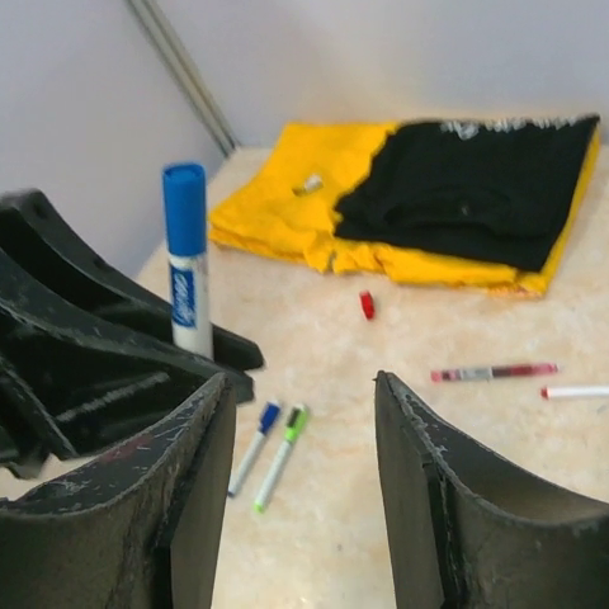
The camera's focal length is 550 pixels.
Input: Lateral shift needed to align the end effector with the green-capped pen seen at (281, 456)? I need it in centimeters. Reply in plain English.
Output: 3.5 cm left, roughly.
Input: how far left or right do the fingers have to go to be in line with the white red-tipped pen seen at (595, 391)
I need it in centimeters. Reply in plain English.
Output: My estimate is 24.2 cm right.
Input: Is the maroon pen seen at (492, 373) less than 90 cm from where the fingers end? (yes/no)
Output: yes
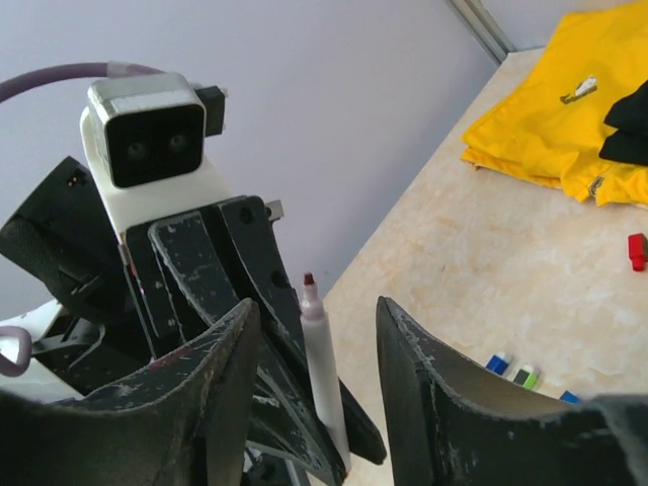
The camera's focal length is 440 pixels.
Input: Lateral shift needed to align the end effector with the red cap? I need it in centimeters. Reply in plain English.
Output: 27.2 cm right, roughly.
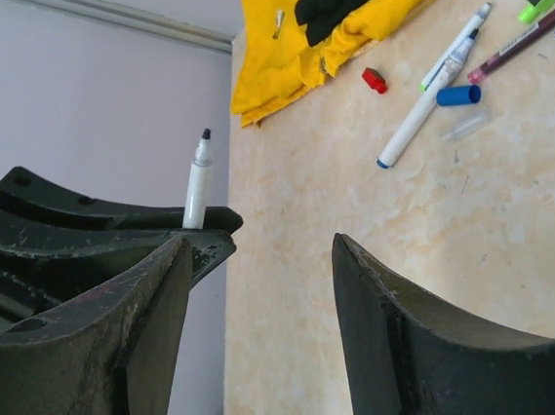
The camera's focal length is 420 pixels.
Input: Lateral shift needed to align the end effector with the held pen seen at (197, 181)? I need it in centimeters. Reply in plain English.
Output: 2.9 cm left, roughly.
